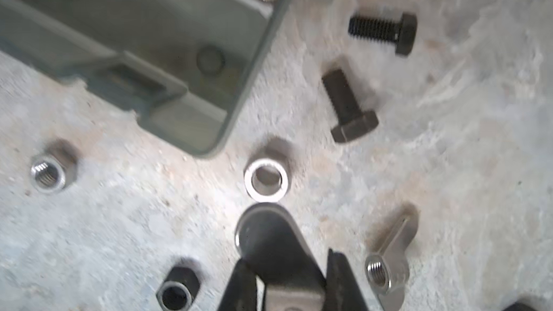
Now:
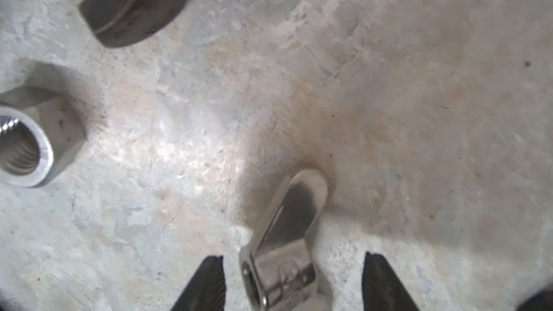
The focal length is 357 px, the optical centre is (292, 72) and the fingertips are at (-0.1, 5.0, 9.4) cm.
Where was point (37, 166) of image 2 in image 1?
[277, 192]
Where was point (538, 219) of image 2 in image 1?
[517, 261]
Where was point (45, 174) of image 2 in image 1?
[279, 197]
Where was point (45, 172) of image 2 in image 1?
[280, 196]
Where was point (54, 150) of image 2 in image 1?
[286, 185]
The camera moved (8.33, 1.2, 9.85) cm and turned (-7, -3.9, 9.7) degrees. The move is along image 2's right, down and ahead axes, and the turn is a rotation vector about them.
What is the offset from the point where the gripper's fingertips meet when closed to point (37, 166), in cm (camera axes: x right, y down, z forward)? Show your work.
In image 1: (277, 192)
Lens distortion: small
With the camera's turn undone = (277, 192) rotated by (7, 3.9, -9.7) degrees = (318, 144)
Parallax in x = 318 − 37 = 281 px
Pixels from centre = 318 − 292 = 26 px
Depth = (focal length × move right − pixels from centre × move ahead) ÷ parallax = (357 × 8.33 − 26 × 9.85) ÷ 281 = (2973.81 − 256.1) ÷ 281 = 2717.71 ÷ 281 = 9.7 cm
Right of the camera ≈ -6.9 cm
Down from the camera ≈ 2.3 cm
Offset = (right, down, depth) − fingertips = (-6.9, 2.3, 9.7) − (-0.1, 5.0, 9.4) = (-6.8, -2.7, 0.3) cm
Is that point where the fingertips would close? no
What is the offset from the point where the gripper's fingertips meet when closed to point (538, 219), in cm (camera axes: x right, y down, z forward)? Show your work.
In image 1: (517, 261)
Lens distortion: small, but non-square pixels can throw off triangulation
Depth ≈ 10.1 cm
Right of the camera ≈ 7.0 cm
Down from the camera ≈ 3.9 cm
Offset = (right, down, depth) − fingertips = (7.0, 3.9, 10.1) − (-0.1, 5.0, 9.4) = (7.1, -1.1, 0.7) cm
Is that point where the fingertips would close? no
